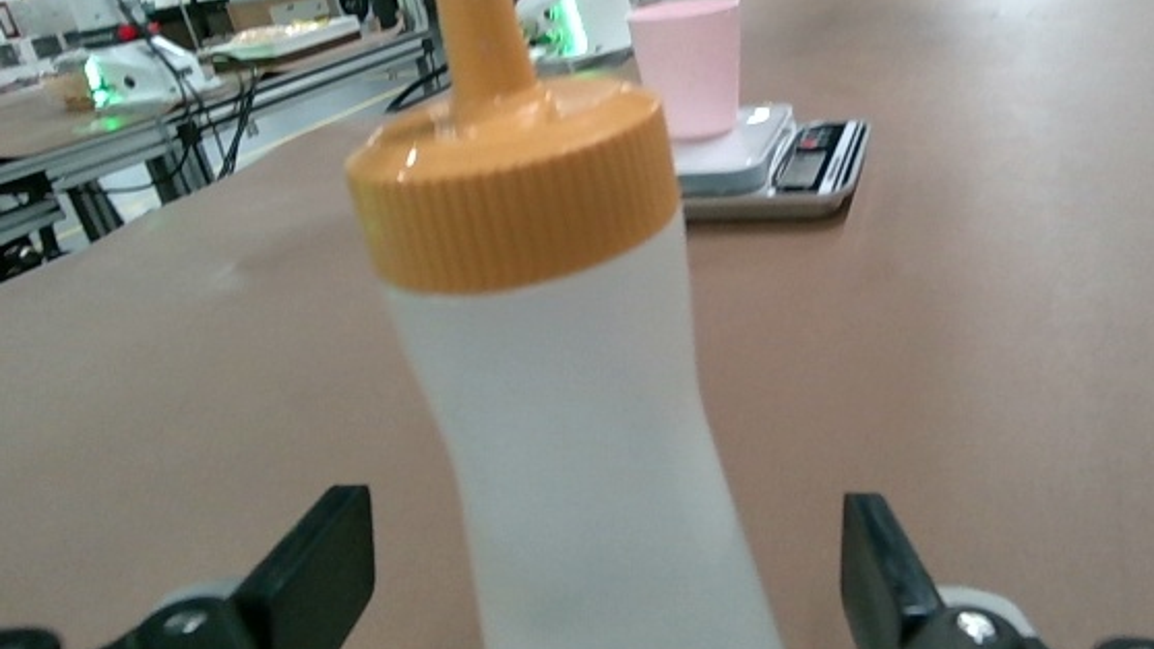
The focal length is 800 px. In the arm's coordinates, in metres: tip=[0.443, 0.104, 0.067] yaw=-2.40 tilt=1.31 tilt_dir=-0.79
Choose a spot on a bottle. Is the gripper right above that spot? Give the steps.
Bottle: pixel (590, 441)
Spot straight below the gripper: (614, 507)
Error right in the picture ≈ 0.005 m (as if seen from straight overhead; perspective puts the point's pixel left of the landing spot)
Error up in the picture ≈ -0.028 m (as if seen from straight overhead; perspective puts the point's pixel above the landing spot)
Picture right, in the arm's axes = (cos(yaw), sin(yaw)) = (cos(-2.40), sin(-2.40)) = (-0.737, -0.675)
Picture up, in the arm's axes = (-sin(yaw), cos(yaw)) = (0.675, -0.737)
Move = error right * picture right + error up * picture up = 0.005 * (-0.737, -0.675) + (-0.028) * (0.675, -0.737) = (-0.023, 0.017) m
Target = tip + move = (0.443, 0.104) + (-0.023, 0.017) = (0.420, 0.121) m
Length of the move = sqrt((-0.023)^2 + 0.017^2) = 0.029 m
Lined up (within 0.02 m)? 0.029 >= 0.02, so no
